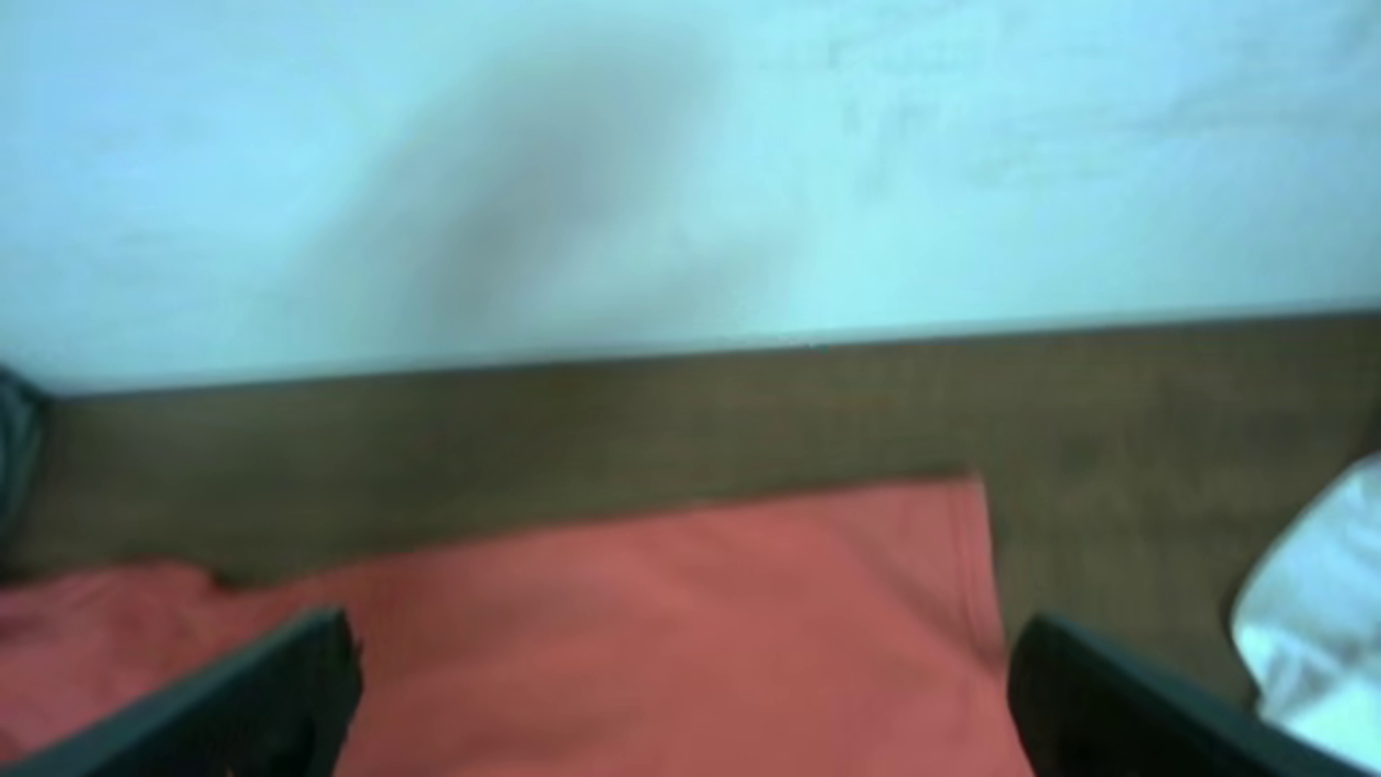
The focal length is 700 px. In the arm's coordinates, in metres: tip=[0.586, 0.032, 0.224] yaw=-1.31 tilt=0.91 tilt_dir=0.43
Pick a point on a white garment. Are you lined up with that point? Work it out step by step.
White garment: pixel (1306, 618)
Spot straight below the gripper: (801, 707)
Error right in the picture ≈ 0.191 m
Error up in the picture ≈ 0.030 m
Picture right, in the arm's axes = (cos(yaw), sin(yaw)) = (cos(-1.31), sin(-1.31)) = (0.258, -0.966)
Picture up, in the arm's axes = (-sin(yaw), cos(yaw)) = (0.966, 0.258)
Move = error right * picture right + error up * picture up = 0.191 * (0.258, -0.966) + 0.030 * (0.966, 0.258) = (0.078, -0.177) m
Goal = tip + move = (0.586, 0.032) + (0.078, -0.177) = (0.664, -0.145) m
Distance to move = sqrt(0.078^2 + (-0.177)^2) = 0.193 m
Lined up (within 0.02 m)? 0.193 >= 0.02, so no
